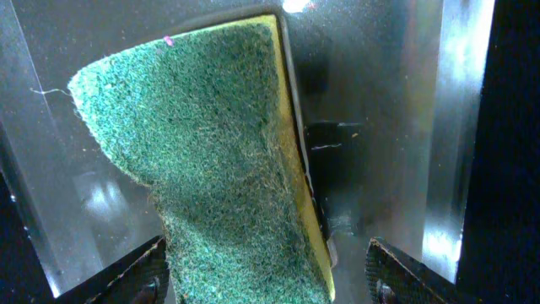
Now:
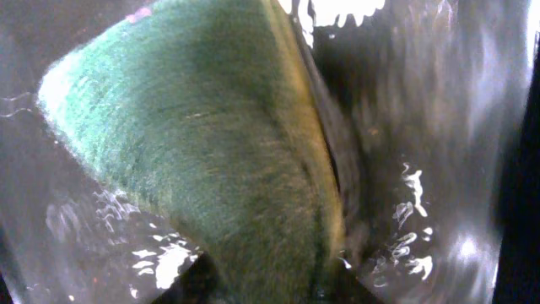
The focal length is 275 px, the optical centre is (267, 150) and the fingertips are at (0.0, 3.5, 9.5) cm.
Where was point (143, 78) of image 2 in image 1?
[159, 93]
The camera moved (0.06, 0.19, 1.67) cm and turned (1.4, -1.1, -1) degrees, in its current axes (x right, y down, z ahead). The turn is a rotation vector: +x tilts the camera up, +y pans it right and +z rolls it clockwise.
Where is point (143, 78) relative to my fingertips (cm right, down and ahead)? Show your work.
Same point in image 1: (159, 93)
Lens distortion: small
With the camera's turn undone = (159, 93) rotated by (-1.4, 1.1, 1) degrees = (166, 99)
Shift in x = 166 - 143 = 23 px
Pixels from centre = 166 - 267 = -101 px
Depth = (focal length · move right - pixels from centre · move ahead) / shift = (275 · 0.06 - (-101) · 1.67) / 23 = (16.5 - (-168.67)) / 23 = 185.17 / 23 = 8.1 cm
Right of the camera = (x - centre x) · depth / focal length = (143 - 267) · 8.1 / 275 = -3.7 cm
Down from the camera = (y - centre y) · depth / focal length = (78 - 150) · 8.1 / 275 = -2.1 cm
Offset = (right, down, depth) - fingertips = (-3.7, -2.1, 8.1) - (0.0, 3.5, 9.5) = (-3.7, -5.6, -1.4) cm
Between the fingers? no
